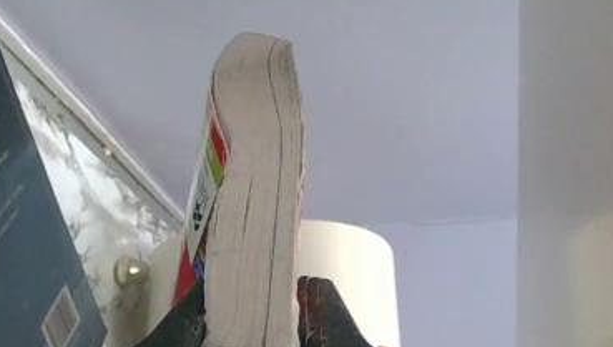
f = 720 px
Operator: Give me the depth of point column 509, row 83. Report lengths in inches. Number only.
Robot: 24.9
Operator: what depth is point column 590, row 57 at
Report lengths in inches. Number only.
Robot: 8.1
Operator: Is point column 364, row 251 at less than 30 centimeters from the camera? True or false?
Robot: False.
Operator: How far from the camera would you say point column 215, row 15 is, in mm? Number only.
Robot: 536
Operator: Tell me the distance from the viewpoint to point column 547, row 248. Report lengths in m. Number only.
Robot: 0.321
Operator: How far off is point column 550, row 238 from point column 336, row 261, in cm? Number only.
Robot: 32.0
